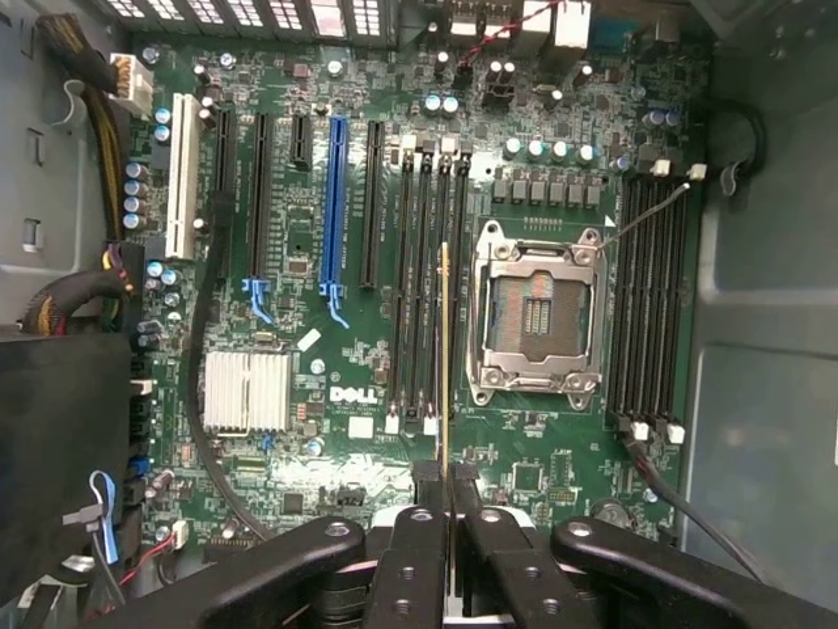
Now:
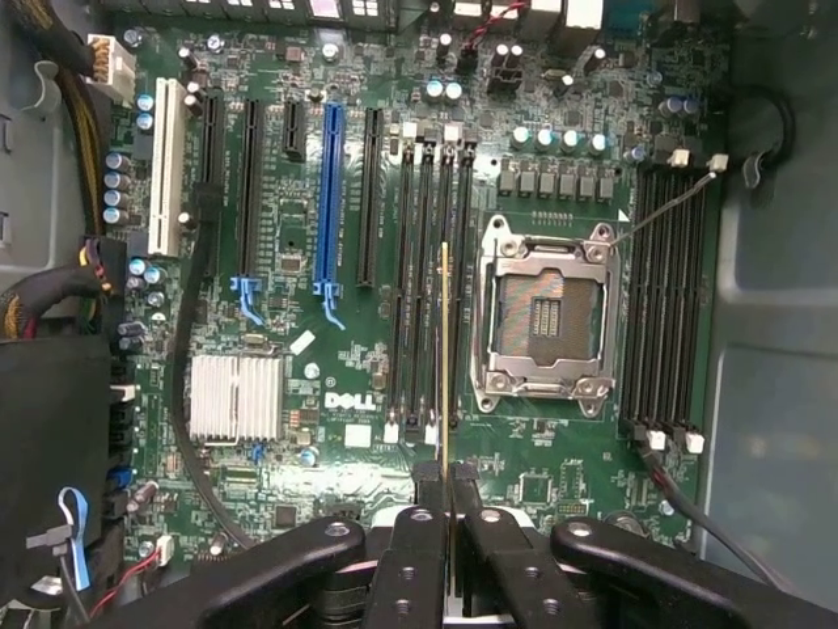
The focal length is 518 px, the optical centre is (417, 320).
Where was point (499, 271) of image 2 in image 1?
[493, 273]
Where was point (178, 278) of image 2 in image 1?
[193, 279]
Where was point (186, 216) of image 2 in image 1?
[200, 222]
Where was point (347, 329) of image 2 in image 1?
[351, 327]
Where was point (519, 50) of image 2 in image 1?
[511, 67]
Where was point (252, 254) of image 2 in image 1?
[262, 257]
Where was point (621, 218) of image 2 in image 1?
[607, 223]
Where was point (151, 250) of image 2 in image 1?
[168, 254]
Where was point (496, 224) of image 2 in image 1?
[491, 229]
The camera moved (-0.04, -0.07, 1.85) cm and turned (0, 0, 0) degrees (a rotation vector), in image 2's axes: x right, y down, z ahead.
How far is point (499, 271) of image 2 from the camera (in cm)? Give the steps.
Same point in image 1: (493, 273)
Lens distortion: small
Corrected for the turn = (493, 273) rotated by (0, 0, 0) degrees = (493, 273)
Shift in x = 493 − 499 = -6 px, too small to triangulate
Estimated depth ≈ 26.5 cm
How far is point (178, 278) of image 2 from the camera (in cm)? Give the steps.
Same point in image 1: (193, 279)
Lens distortion: small
Corrected for the turn = (193, 279) rotated by (0, 0, 0) degrees = (193, 279)
Shift in x = 193 − 178 = 15 px
Pixels from centre = 193 − 417 = -224 px
Depth = (focal length × move right − pixels from centre × move ahead) / shift = (518 × (-0.04) − (-224) × 1.85) / 15 = (-20.72 − (-414.4)) / 15 = 393.68 / 15 = 26.2 cm
